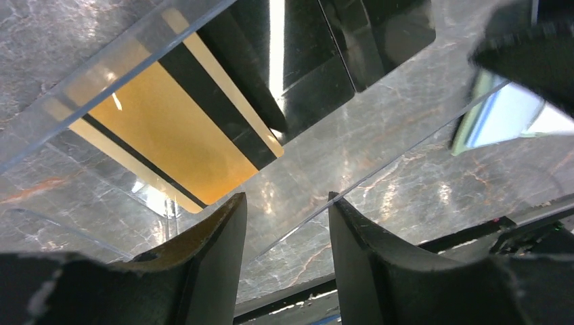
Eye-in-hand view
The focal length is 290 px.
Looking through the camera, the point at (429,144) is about 23.5 cm away.
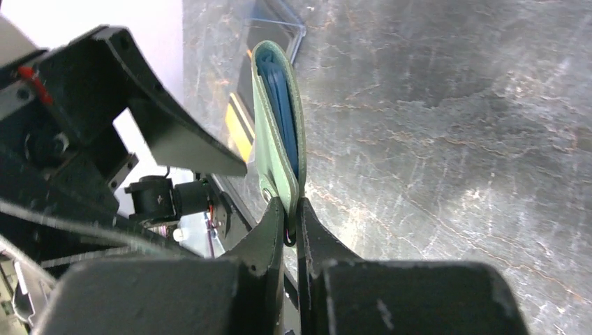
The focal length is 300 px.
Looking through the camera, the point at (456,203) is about 17.9 cm away.
